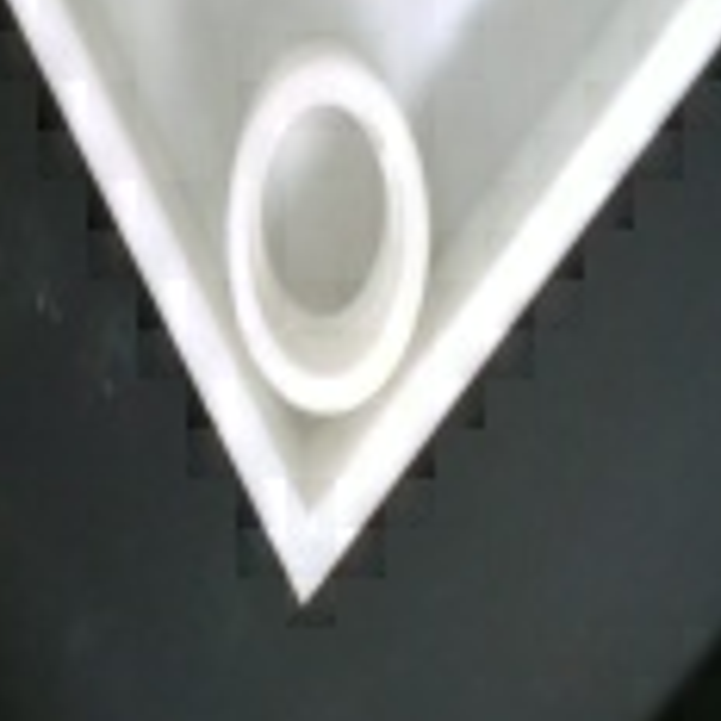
Is the spot at column 531, row 146 more distant from the camera than 44 centimeters? Format: JSON
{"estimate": false}

Compare the spot at column 431, row 388 with the spot at column 46, row 630: which one is closer to the camera? Format: JSON
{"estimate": "spot at column 431, row 388"}

depth of the panel seen at column 587, row 34
[centimetres] Format: JSON
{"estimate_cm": 18.4}

Depth reading at the spot at column 612, row 71, in centimetres? Format: JSON
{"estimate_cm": 16.9}

